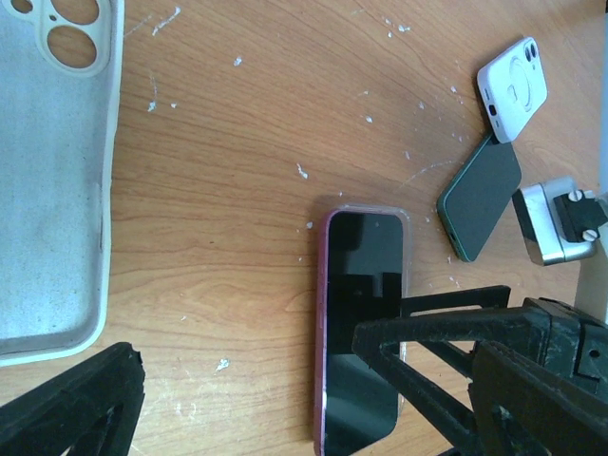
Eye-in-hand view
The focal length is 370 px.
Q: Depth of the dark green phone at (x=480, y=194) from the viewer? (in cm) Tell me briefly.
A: Roughly 34.1cm.
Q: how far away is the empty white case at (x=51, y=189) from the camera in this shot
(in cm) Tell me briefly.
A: Approximately 13.9cm.
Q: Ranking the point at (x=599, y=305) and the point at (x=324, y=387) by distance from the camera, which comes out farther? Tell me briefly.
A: Looks like the point at (x=324, y=387).
